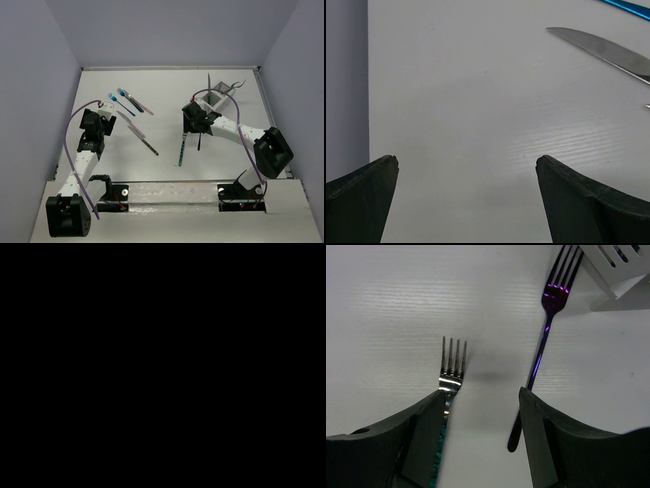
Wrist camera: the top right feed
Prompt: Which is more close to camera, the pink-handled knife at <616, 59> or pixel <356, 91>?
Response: I'd say the pink-handled knife at <616, 59>.

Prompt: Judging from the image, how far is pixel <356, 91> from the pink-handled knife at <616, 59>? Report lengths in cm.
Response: Best guess: 32.8 cm.

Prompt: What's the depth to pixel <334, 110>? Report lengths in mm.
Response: About 327 mm from the camera.

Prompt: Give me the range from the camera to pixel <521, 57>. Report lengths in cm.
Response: Roughly 27.7 cm from the viewpoint.

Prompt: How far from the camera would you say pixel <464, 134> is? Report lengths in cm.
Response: Close to 28.7 cm.

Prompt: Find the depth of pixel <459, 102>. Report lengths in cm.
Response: Looks like 29.7 cm.

